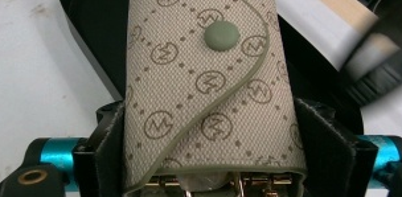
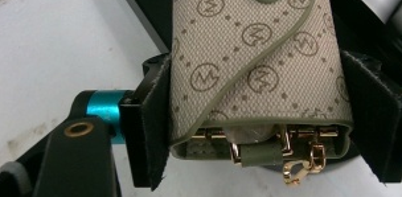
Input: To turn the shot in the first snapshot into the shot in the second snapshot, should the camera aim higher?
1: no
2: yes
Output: 1
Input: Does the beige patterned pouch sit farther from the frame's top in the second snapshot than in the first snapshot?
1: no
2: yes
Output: 1
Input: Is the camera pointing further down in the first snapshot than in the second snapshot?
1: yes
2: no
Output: 2
